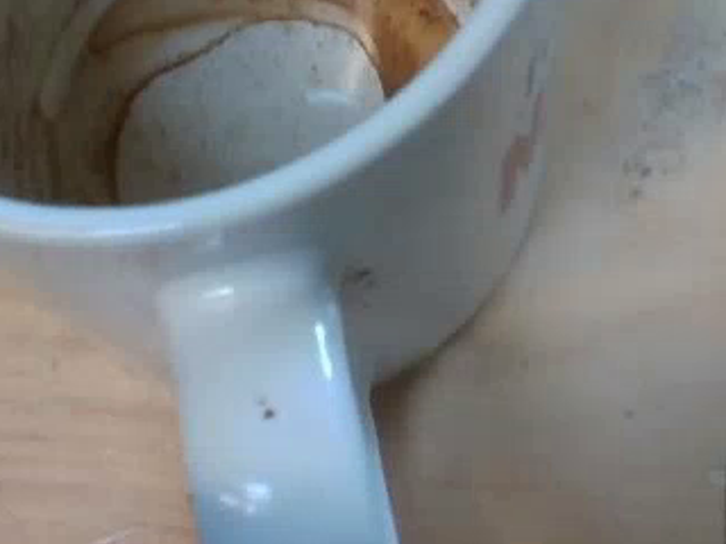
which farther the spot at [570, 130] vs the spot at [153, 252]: the spot at [570, 130]
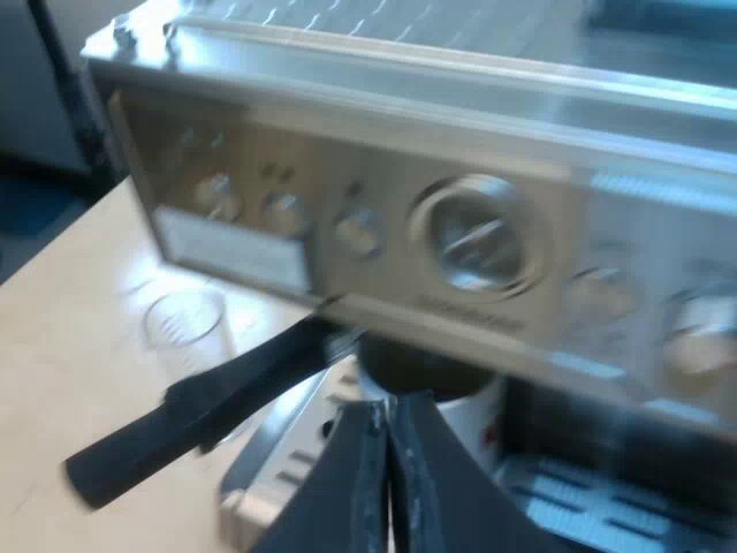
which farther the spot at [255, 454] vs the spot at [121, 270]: the spot at [121, 270]
